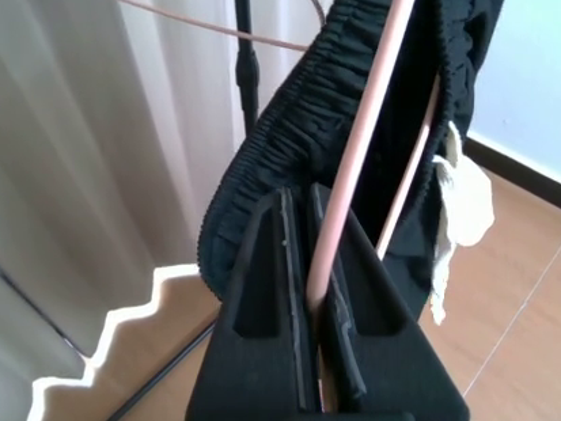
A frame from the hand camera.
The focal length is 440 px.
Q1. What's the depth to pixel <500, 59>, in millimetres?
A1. Approximately 1431 mm.

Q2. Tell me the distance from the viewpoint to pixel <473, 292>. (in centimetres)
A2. Approximately 128.9 cm.

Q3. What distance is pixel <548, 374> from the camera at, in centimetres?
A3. Approximately 113.4 cm.

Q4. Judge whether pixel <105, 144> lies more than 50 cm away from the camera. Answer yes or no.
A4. Yes.

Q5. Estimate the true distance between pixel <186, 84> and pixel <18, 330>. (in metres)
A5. Approximately 0.619 m.

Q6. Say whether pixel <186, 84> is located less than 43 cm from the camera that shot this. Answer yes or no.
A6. No.

